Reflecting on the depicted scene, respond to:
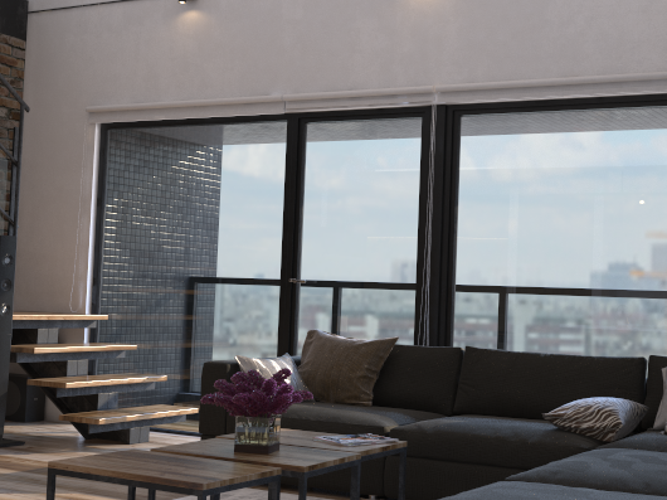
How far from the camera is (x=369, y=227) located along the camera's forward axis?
668 centimetres

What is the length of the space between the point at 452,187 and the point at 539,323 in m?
0.94

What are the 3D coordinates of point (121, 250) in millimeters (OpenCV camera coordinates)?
(-1423, -1, 7658)

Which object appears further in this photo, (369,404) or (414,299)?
(414,299)

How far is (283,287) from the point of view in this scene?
693cm

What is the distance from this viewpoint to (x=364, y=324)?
665 cm

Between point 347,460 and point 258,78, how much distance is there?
11.7 ft

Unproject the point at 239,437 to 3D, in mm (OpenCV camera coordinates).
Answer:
(-335, 676, 4072)

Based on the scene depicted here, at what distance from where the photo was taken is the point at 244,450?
4.07 metres

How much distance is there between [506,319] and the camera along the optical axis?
20.3ft

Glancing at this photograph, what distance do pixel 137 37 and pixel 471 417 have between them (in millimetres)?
3771

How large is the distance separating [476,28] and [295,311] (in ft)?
6.68

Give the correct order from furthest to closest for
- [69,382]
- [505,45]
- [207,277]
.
[207,277]
[69,382]
[505,45]

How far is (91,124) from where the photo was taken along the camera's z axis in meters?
7.78

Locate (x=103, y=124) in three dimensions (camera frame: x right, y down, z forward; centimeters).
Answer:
(-157, -86, 778)

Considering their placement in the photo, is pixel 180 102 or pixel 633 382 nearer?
pixel 633 382

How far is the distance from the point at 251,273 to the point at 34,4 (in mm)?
2697

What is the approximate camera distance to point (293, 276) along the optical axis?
692 centimetres

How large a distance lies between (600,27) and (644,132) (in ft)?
2.03

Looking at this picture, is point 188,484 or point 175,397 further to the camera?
point 175,397

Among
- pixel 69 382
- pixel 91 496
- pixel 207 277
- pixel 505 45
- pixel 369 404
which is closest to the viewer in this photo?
pixel 91 496

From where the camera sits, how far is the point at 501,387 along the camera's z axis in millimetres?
5501

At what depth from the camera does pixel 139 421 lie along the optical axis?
22.4ft
